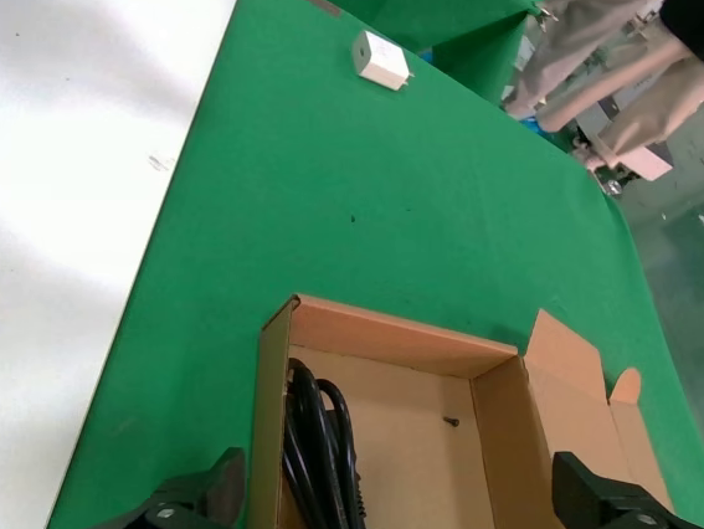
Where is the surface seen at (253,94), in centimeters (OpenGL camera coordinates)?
(-8.2, 14.3, -41.3)

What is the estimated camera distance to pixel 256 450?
255mm

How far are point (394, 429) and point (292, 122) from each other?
10.47 inches

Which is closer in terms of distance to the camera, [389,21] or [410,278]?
[410,278]

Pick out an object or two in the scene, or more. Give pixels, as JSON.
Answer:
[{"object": "coiled cord", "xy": [320, 460]}]

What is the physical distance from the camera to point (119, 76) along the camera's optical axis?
0.348 m

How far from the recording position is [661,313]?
2439 mm

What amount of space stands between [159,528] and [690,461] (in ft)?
1.900

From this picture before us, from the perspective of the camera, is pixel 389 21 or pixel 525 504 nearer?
pixel 525 504

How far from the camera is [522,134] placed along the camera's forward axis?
66.2cm

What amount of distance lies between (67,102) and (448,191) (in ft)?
1.111

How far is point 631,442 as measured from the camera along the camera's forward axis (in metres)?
0.445

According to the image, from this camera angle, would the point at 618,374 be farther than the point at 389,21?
No

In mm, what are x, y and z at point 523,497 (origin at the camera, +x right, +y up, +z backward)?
(111, -151, -310)

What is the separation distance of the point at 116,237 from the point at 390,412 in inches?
7.83

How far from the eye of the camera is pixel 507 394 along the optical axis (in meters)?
0.342

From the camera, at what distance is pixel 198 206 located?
326 millimetres

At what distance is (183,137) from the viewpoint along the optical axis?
35.2cm
